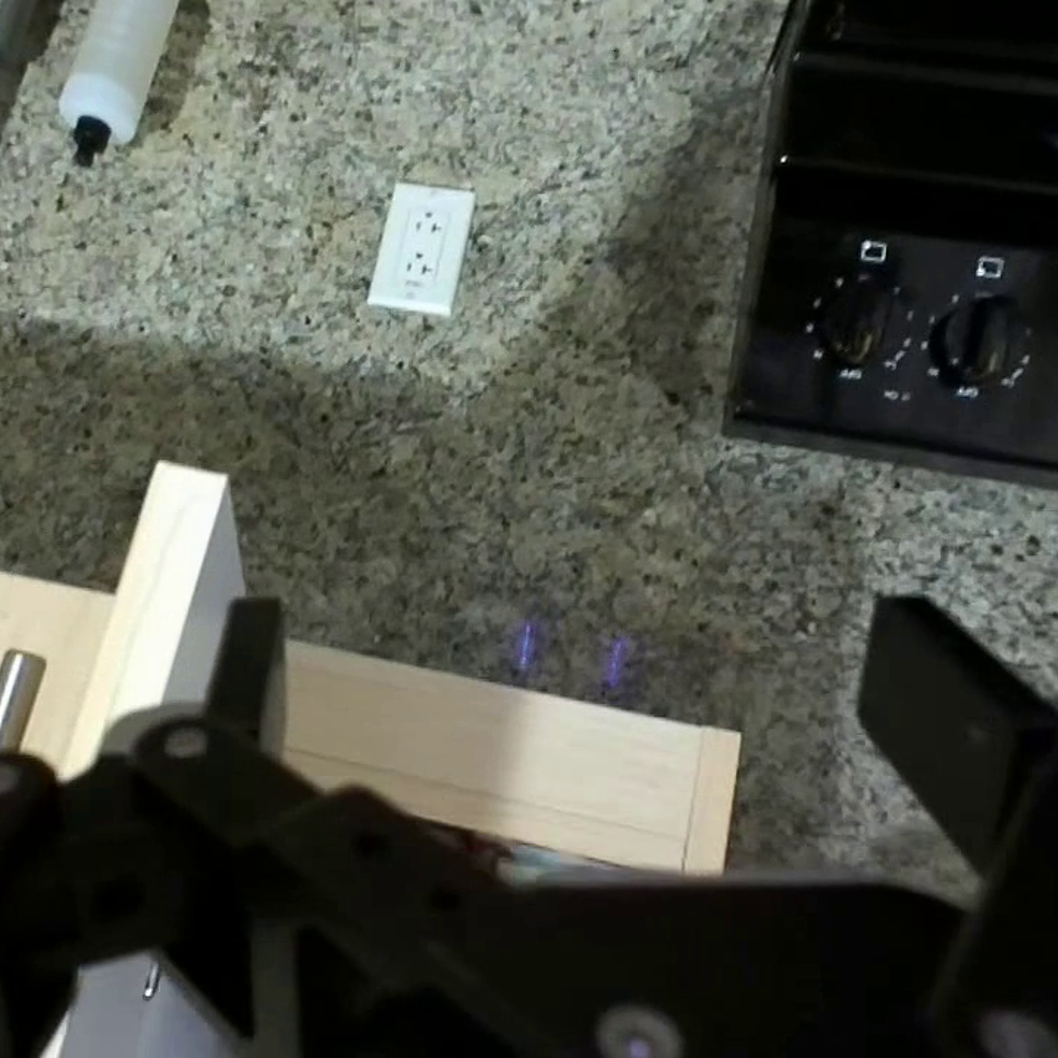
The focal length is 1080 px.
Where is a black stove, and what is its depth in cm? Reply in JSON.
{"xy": [1027, 291], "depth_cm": 70.5}
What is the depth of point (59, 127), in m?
0.946
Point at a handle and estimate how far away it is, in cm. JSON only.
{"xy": [22, 666], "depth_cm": 49.8}
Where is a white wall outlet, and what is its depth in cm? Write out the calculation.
Position in the image: (426, 222)
Endpoints: (382, 239), (462, 257)
Span in pixels = √((462 − 382)² + (257 − 239)²) = 82 px
Actual span ≈ 6.8 cm
Distance = focal length × actual span / span in pixels = 1080 × 6.8 / 82 = 89.6 cm
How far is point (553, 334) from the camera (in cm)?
84.7
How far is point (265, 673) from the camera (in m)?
0.132
